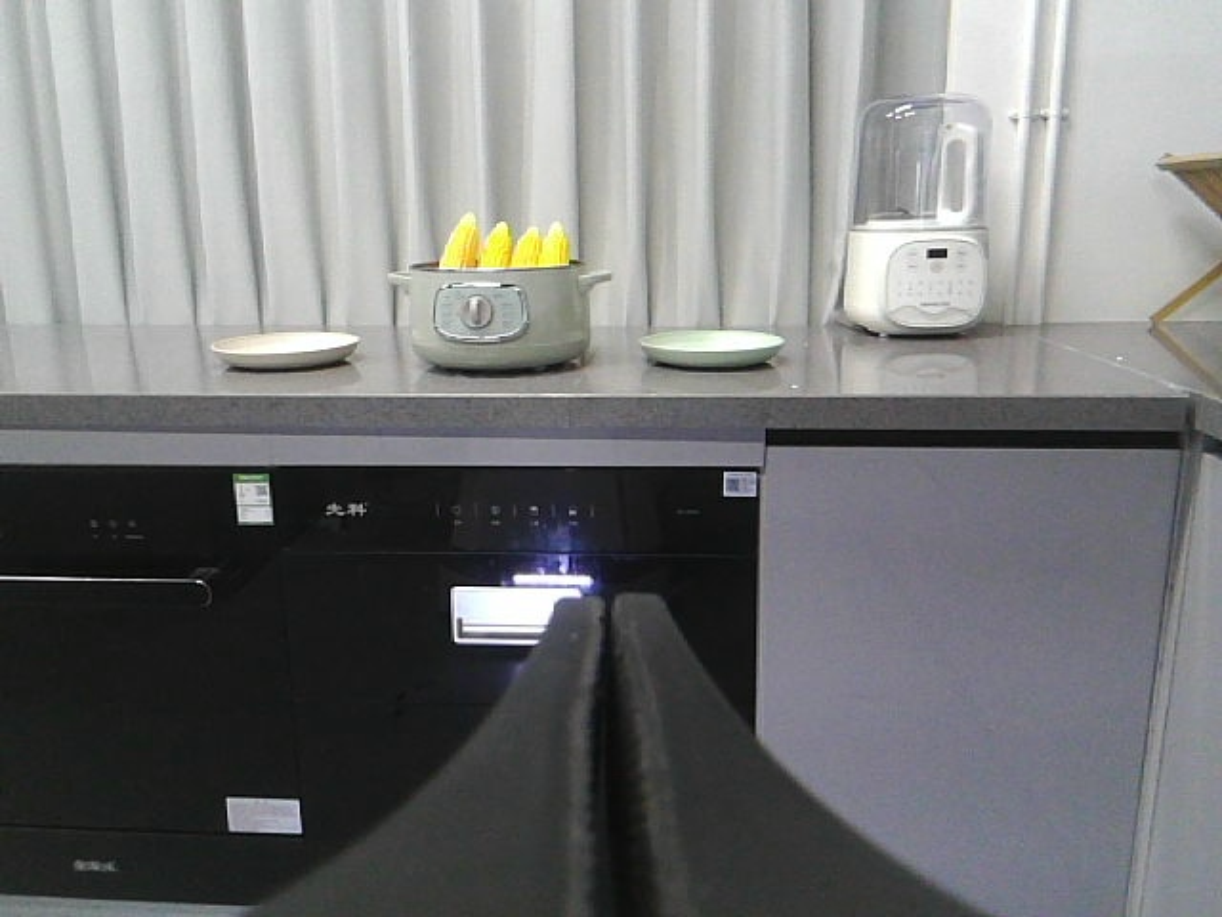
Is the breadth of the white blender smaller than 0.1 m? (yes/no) No
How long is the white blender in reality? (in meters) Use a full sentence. Tip to tip, the white blender measures about 0.36 m.
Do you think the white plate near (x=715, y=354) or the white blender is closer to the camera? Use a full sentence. Comparing the white plate near (x=715, y=354) with the white blender, the nearer to the camera is the white plate.
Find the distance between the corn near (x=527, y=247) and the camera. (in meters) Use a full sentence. Seen from the camera, the corn near (x=527, y=247) lies at a depth of 1.32 m.
